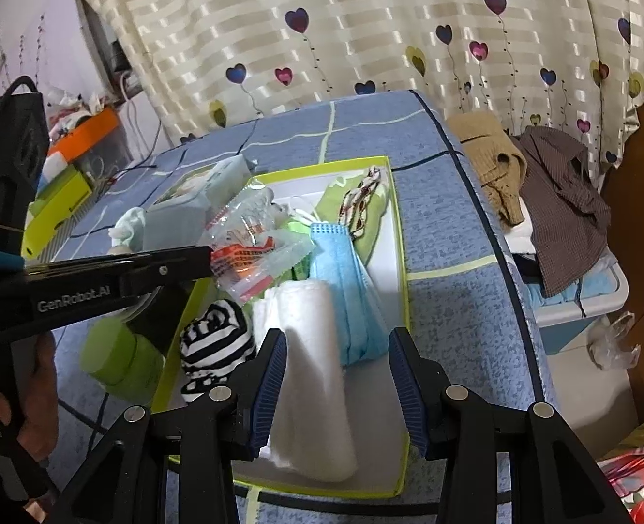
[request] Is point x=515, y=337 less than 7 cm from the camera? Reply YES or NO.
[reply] NO
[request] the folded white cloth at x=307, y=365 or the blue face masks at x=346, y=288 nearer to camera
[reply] Looks like the folded white cloth.
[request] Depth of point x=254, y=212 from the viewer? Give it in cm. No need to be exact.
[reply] Close to 18 cm.
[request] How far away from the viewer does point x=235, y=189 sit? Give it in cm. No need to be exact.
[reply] 30 cm, roughly.
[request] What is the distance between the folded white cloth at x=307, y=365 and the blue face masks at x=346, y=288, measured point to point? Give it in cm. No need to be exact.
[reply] About 5 cm, straight-line.
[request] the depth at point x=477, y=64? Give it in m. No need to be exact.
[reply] Around 0.51 m.
